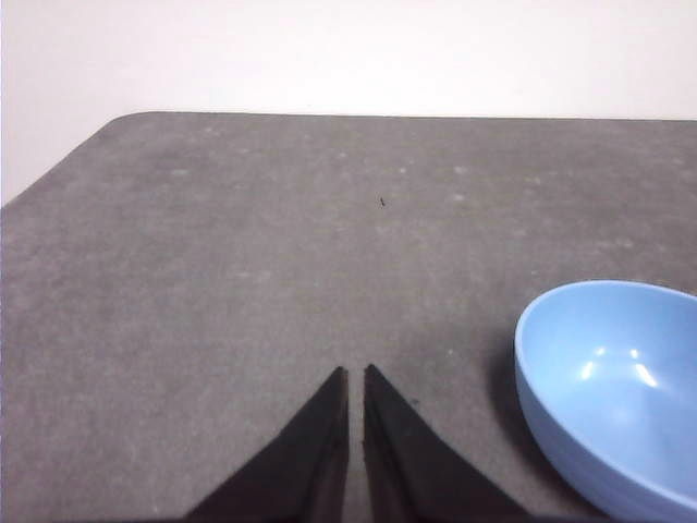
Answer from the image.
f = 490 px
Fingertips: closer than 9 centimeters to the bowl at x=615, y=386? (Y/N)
N.
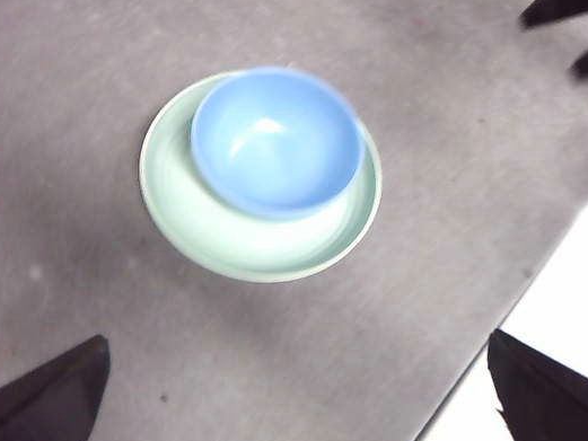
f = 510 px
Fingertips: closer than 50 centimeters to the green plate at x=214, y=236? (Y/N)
Y.
